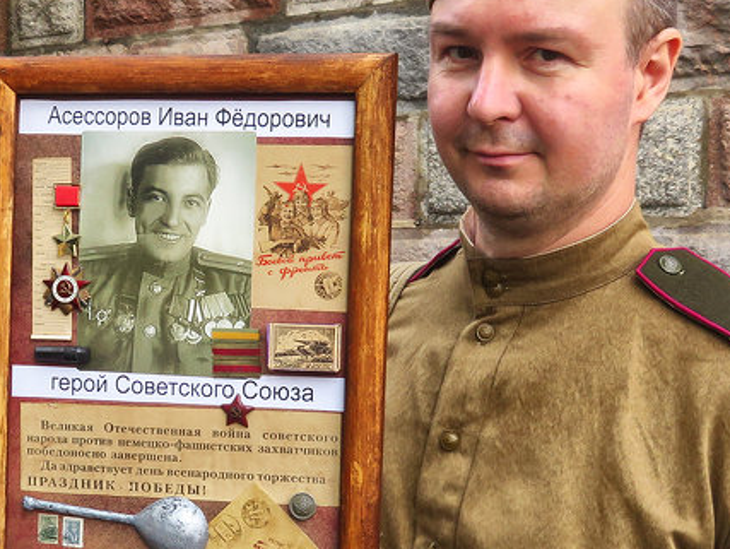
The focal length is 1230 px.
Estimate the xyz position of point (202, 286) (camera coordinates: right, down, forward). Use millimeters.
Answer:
(-181, 14, 1359)

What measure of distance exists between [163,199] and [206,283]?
0.11 m

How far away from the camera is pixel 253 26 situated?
498cm

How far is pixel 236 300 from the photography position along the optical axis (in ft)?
4.44

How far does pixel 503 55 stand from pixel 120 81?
427mm

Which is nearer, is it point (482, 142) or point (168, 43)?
point (482, 142)

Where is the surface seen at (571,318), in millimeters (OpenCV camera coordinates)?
(247, 55, 1517)

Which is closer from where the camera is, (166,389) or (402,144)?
(166,389)

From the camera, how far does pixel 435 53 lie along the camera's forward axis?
59.2 inches

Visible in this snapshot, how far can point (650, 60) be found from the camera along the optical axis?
4.94ft

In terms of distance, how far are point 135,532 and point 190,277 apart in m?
0.29

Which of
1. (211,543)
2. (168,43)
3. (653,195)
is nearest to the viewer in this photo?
(211,543)

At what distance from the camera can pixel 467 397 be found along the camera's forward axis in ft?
5.02

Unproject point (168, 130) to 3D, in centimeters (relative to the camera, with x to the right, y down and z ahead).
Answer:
(-22, -16, 137)

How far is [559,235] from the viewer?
154cm

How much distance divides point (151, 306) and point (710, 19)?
3.18 m

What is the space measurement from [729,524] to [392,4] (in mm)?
3515

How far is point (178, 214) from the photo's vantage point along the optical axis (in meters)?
1.37

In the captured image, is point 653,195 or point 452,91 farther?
point 653,195

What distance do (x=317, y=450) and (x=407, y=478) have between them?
265 mm

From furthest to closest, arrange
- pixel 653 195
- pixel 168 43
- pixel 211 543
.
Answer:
pixel 168 43
pixel 653 195
pixel 211 543

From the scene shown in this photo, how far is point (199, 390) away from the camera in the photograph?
135 cm

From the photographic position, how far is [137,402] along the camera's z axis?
1365 millimetres
